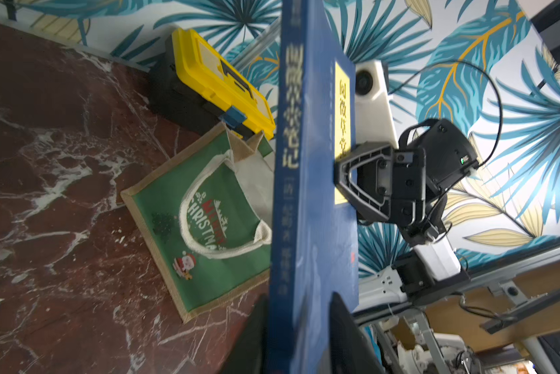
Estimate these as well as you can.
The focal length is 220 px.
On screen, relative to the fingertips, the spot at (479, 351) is lower.
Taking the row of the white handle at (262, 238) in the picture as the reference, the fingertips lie below it.
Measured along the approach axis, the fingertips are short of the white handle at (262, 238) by 205 millimetres.
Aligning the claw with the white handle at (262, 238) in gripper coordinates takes 55 millimetres left and 151 millimetres down.
